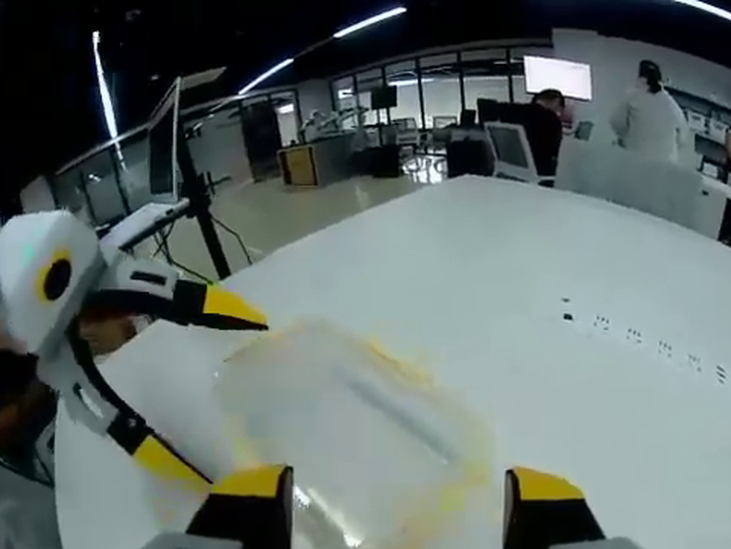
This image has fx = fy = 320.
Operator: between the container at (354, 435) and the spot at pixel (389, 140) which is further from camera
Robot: the spot at pixel (389, 140)
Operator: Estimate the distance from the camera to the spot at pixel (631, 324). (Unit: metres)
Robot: 0.27 meters
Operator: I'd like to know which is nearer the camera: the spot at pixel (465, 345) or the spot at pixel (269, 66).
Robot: the spot at pixel (465, 345)
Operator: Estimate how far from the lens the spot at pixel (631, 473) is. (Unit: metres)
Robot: 0.13 meters
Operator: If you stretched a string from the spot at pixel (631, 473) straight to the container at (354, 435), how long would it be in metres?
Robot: 0.22 meters
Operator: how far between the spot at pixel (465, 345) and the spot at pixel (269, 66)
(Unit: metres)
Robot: 6.03 meters
